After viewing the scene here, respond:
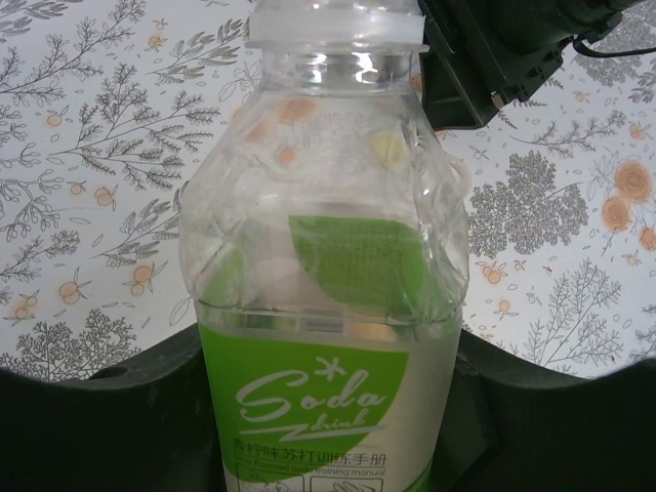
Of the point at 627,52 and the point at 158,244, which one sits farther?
the point at 627,52

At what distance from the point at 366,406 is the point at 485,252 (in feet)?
0.912

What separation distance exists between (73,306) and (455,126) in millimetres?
298

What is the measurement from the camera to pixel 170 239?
0.286m

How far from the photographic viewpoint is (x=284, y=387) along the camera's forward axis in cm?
8.2

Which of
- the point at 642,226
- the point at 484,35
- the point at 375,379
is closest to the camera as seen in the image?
the point at 375,379

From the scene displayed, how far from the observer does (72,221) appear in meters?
0.276

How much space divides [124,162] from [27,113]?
0.076 meters

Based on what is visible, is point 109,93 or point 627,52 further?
point 627,52

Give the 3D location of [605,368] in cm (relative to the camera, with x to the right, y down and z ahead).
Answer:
(23.3, 10.1, 32.9)

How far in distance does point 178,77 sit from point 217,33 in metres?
0.051

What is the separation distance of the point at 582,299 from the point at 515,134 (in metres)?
0.155

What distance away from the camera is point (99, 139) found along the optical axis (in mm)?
290

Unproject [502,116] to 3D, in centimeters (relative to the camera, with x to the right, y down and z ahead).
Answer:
(16.1, -11.7, 35.9)

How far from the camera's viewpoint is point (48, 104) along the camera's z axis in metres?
0.288

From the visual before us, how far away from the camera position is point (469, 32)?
23.3cm

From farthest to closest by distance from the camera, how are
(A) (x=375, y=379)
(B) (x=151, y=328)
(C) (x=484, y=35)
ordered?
(B) (x=151, y=328) → (C) (x=484, y=35) → (A) (x=375, y=379)

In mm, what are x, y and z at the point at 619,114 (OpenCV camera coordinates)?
(286, -128, 384)

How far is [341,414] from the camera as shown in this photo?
0.272 feet

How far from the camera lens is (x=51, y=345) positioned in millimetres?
259

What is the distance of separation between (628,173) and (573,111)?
0.078 m

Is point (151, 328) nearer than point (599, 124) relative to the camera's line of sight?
Yes

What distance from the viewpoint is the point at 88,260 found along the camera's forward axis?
0.273 meters
